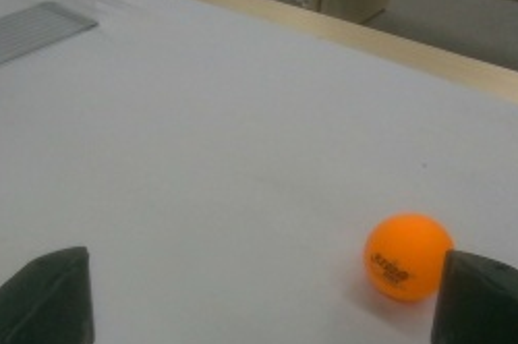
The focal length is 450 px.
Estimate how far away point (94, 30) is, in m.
0.439
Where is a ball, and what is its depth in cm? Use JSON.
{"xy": [407, 258], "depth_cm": 19.5}
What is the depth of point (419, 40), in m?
1.893
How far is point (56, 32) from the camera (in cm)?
42.8
